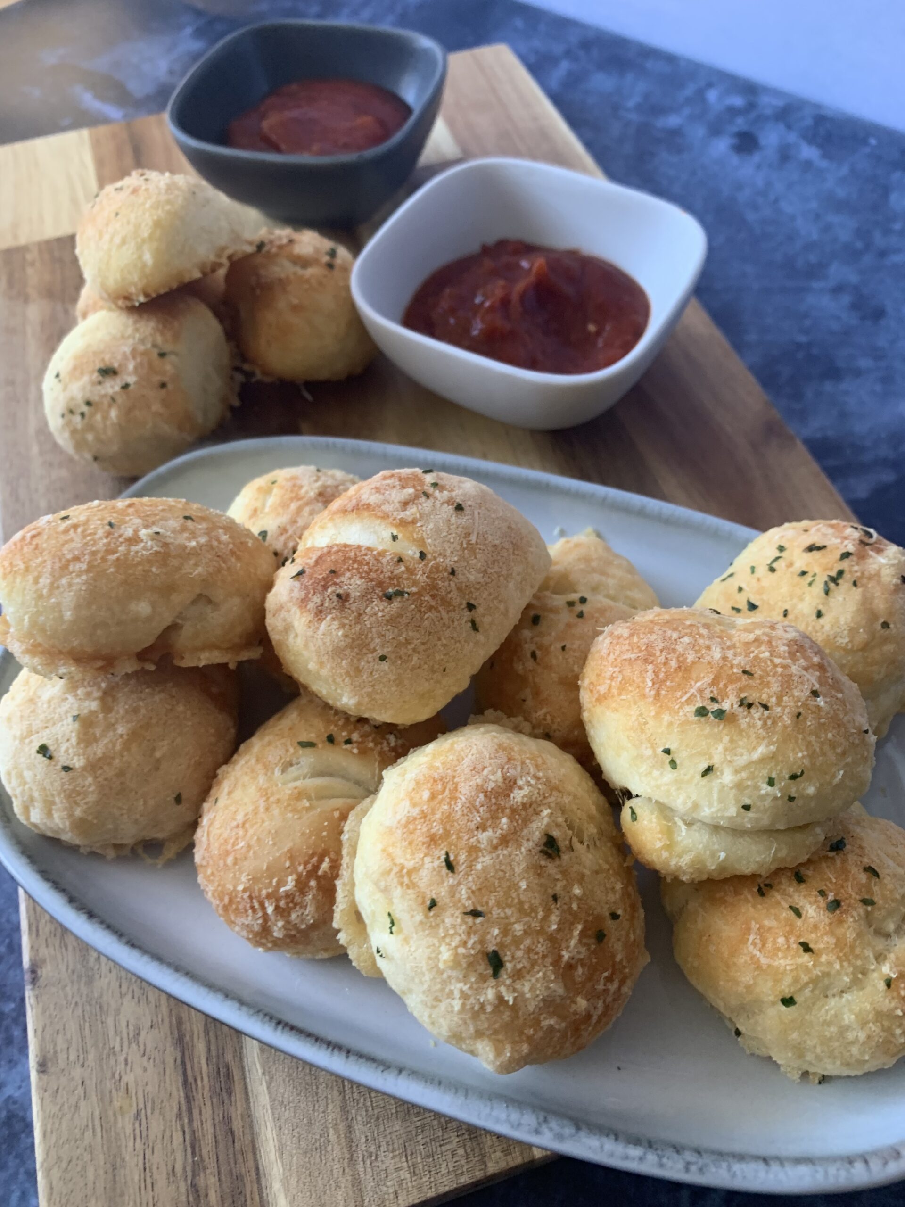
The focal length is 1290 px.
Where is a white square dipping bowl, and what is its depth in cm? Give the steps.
Position in the image: (539, 222)
Opposite edges: (354, 297), (703, 259)
Apparent size = √((703 − 354)² + (297 − 259)²) = 351 px
True size ≈ 9.4 cm
Depth = focal length × true size ÷ apparent size = 1290 × 9.4 ÷ 351 = 34.5 cm
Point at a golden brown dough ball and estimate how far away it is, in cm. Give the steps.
Position in the image: (498, 897)
Opposite edges: (431, 742), (563, 1056)
Apparent size = √((563 − 431)² + (1056 − 742)²) = 341 px
True size ≈ 6.1 cm
Depth = focal length × true size ÷ apparent size = 1290 × 6.1 ÷ 341 = 23.1 cm
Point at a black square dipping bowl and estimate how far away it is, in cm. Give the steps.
Position in the image: (290, 64)
Opposite edges: (174, 134), (440, 98)
Apparent size = √((440 − 174)² + (134 − 98)²) = 268 px
True size ≈ 7.8 cm
Depth = focal length × true size ÷ apparent size = 1290 × 7.8 ÷ 268 = 37.5 cm
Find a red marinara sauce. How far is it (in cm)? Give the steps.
Position in the image: (532, 307)
Opposite edges: (412, 300), (648, 317)
Apparent size = √((648 − 412)² + (317 − 300)²) = 237 px
True size ≈ 6.2 cm
Depth = focal length × true size ÷ apparent size = 1290 × 6.2 ÷ 237 = 33.7 cm
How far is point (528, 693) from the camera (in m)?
0.262
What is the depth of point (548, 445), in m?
0.345
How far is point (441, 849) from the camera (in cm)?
23.0
